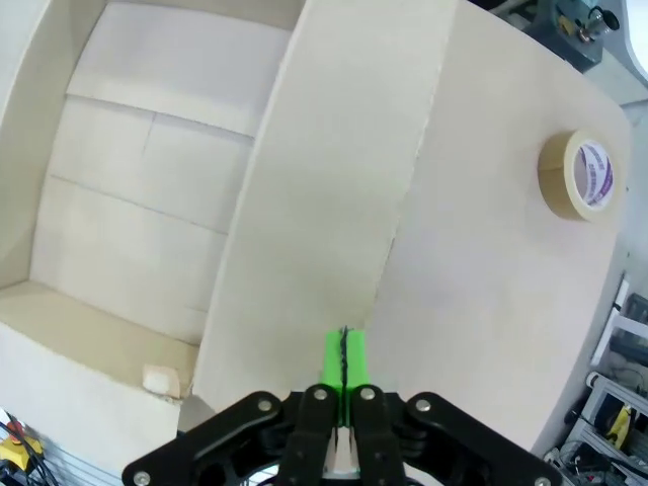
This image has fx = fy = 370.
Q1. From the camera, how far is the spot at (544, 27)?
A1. 87.7cm

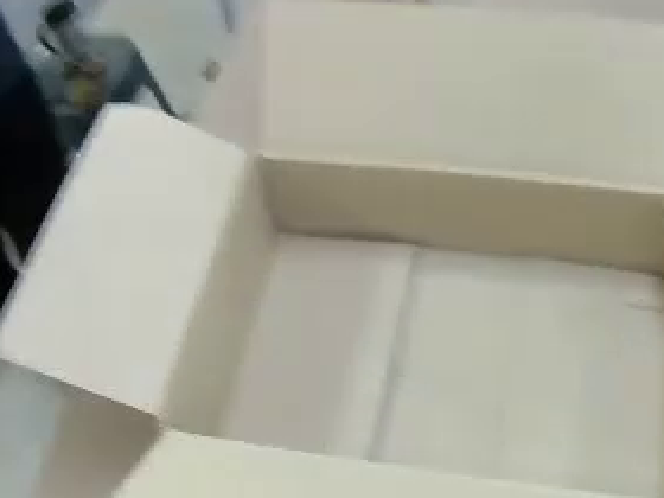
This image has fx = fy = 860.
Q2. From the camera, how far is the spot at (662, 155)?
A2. 64.2cm

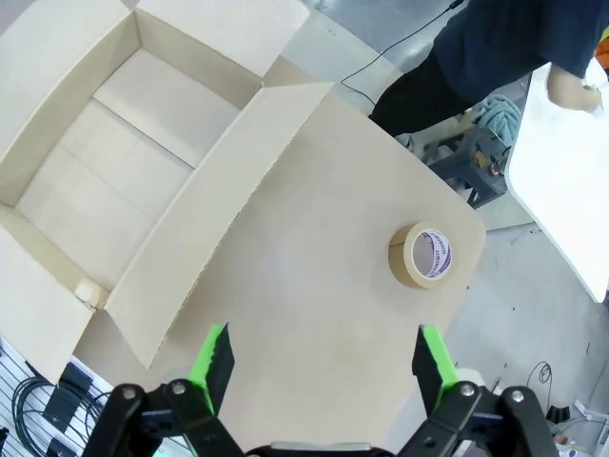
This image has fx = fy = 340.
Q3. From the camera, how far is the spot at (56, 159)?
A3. 42.5cm

